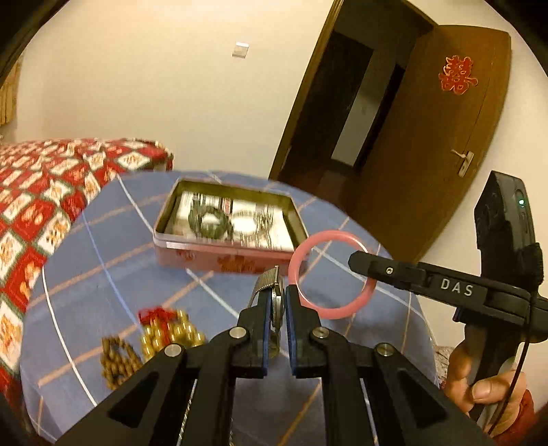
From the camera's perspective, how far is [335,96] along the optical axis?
7.962 ft

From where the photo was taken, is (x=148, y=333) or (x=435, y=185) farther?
(x=435, y=185)

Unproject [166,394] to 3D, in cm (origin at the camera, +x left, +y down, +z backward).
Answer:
(3.4, 4.9, -4.6)

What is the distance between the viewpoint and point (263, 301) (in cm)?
10.6

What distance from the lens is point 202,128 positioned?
1.23 m

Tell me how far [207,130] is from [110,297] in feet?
4.46

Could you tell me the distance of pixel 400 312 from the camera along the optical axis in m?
0.27

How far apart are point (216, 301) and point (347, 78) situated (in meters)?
3.24

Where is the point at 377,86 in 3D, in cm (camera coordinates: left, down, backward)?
(-151.6, -223.9, -229.2)

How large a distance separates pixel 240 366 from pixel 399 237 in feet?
4.60

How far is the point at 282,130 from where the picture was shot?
1307 mm

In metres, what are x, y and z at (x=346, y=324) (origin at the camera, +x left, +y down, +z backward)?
(-0.089, 0.112, -0.242)

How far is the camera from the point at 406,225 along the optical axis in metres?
1.16

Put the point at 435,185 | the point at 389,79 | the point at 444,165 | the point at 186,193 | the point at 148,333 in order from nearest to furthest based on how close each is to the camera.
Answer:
the point at 148,333, the point at 186,193, the point at 444,165, the point at 435,185, the point at 389,79

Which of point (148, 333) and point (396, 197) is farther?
point (396, 197)

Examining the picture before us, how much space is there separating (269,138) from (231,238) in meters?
1.24

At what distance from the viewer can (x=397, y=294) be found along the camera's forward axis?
300mm

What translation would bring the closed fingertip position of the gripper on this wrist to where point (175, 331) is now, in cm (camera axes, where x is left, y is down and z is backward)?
(9.1, 5.1, -3.0)

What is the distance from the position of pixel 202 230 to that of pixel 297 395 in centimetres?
23.9

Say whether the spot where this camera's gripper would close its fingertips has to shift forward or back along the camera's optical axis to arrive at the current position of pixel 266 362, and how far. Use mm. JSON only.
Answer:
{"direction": "back", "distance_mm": 61}

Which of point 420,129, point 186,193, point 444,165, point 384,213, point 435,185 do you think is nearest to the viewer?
point 186,193

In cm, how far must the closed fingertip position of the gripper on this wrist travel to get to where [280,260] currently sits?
12.7

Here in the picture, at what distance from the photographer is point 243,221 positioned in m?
0.34

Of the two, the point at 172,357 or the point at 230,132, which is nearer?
the point at 172,357

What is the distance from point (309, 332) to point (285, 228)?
0.946 feet

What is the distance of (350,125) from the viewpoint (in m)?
2.73

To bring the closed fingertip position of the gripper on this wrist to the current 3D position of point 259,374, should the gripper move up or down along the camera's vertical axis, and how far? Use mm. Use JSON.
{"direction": "down", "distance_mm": 17}
